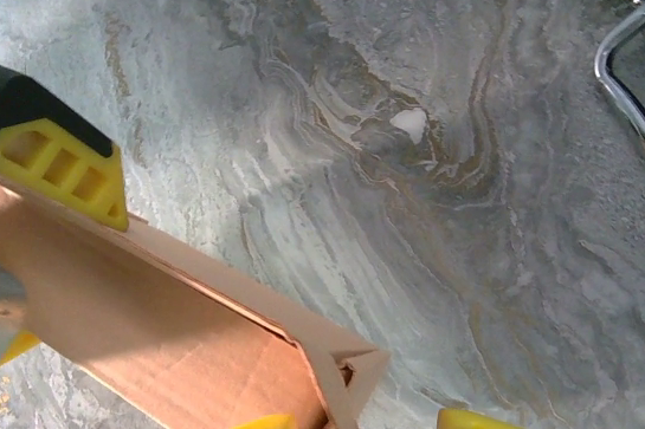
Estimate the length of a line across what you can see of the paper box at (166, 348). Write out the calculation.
Actual span ≈ 4.7 cm
Edge pixels: (136, 406), (213, 260)
Span in the image = sqrt((213 - 136)^2 + (406 - 260)^2) = 165 px
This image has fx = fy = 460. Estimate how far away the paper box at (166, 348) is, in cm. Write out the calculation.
Depth = focal length * actual span / span in the image = 460 * 4.7 / 165 = 13.1 cm
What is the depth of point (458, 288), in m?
0.233
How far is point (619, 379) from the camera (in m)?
0.211
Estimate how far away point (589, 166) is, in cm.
23.5
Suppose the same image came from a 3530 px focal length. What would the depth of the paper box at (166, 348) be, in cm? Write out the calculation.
Depth = focal length * actual span / span in the image = 3530 * 4.7 / 165 = 100.6 cm
